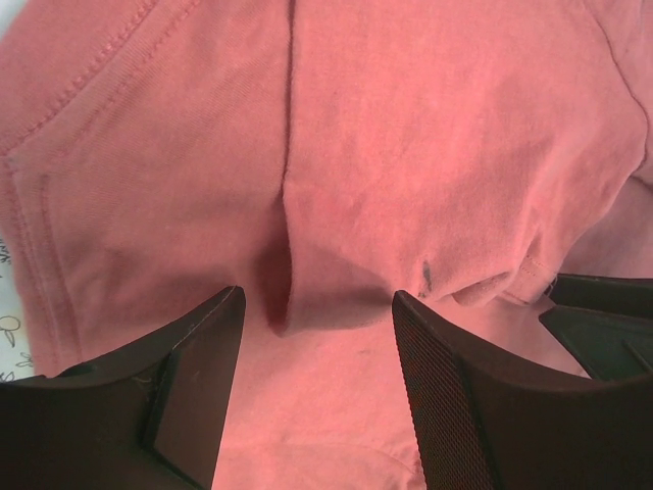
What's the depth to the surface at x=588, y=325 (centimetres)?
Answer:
19.5 centimetres
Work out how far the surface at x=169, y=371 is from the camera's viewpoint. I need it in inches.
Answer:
3.1 inches
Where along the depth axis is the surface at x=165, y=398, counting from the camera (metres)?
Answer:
0.077 metres
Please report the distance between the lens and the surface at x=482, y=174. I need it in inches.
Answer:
7.0 inches
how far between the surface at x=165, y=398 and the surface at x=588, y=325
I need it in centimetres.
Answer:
20.1 centimetres
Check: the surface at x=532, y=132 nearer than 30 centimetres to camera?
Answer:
yes
